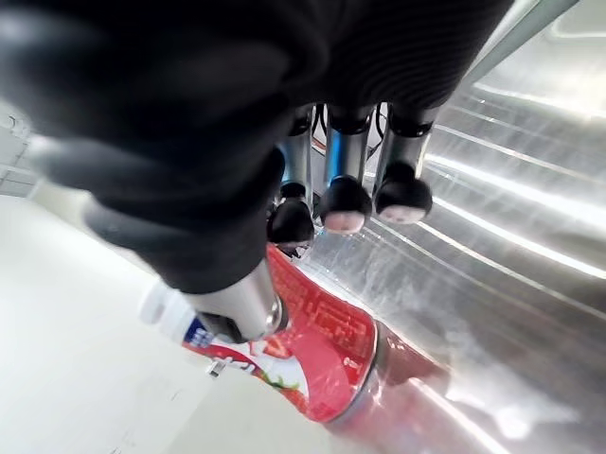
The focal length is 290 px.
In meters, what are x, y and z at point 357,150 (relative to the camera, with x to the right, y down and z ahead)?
(0.030, -0.043, 0.141)

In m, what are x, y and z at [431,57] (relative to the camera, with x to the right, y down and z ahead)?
(0.032, -0.044, 0.068)

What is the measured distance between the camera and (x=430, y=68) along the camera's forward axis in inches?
2.85

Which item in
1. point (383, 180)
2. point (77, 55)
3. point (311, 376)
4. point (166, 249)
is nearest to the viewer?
point (77, 55)

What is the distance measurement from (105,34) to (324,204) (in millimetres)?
115

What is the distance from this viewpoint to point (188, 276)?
0.244 ft

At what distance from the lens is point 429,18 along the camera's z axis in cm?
5.9

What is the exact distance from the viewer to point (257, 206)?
68 mm

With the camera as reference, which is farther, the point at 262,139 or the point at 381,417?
the point at 381,417

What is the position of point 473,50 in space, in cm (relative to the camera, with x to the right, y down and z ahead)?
(4.4, -4.7, 7.0)

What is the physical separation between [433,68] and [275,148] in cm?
4.5

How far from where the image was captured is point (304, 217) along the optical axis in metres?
0.144

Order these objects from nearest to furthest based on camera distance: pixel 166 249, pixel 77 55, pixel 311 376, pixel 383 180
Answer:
pixel 77 55 → pixel 166 249 → pixel 383 180 → pixel 311 376

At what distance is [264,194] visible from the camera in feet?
0.223

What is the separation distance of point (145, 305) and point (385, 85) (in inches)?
7.11

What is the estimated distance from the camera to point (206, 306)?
0.089m

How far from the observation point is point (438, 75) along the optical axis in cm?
7.5

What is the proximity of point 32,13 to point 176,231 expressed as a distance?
39mm

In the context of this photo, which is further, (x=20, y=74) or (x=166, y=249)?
(x=166, y=249)

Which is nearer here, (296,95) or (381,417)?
(296,95)

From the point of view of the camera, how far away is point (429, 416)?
0.716ft

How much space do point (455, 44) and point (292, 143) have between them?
0.269 ft
